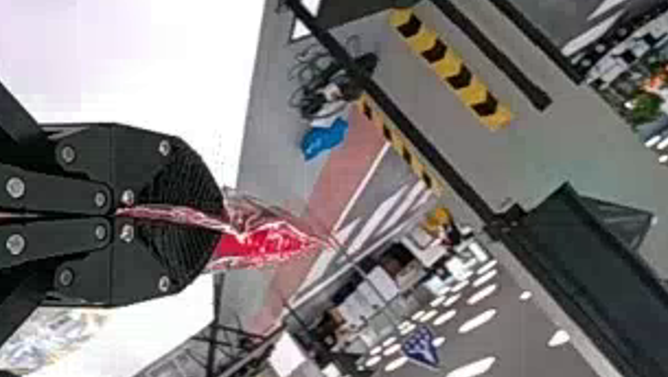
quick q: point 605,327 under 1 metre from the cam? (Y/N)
N
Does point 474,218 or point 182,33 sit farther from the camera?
point 474,218
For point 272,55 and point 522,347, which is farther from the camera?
point 522,347
